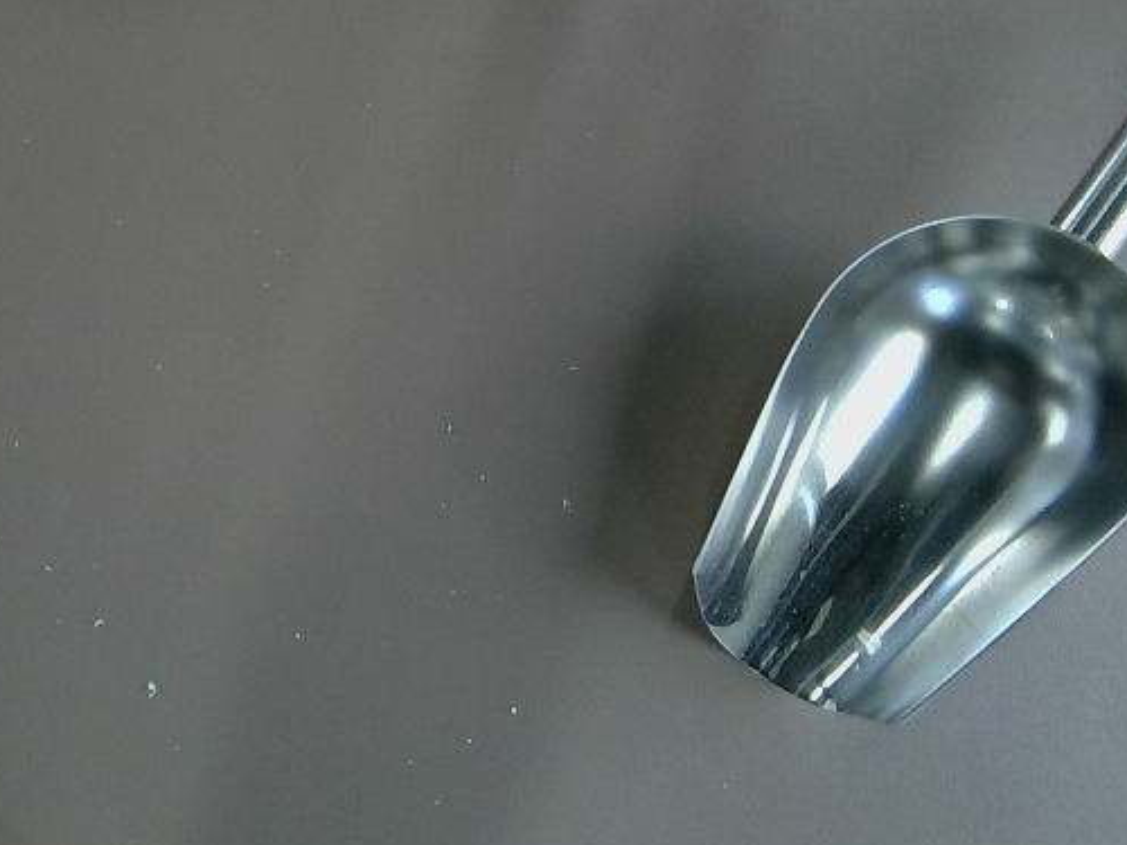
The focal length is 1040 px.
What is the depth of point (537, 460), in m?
0.323
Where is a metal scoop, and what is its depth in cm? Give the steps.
Position in the image: (963, 427)
Opposite edges: (874, 248), (1120, 521)
Apparent span = √((1120 - 874)² + (521 - 248)²) = 367 px
Actual span ≈ 9.5 cm
Distance from the camera = focal length × actual span / apparent span = 1040 × 9.5 / 367 = 26.9 cm
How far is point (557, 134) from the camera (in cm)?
34.2
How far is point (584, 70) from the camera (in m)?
0.345
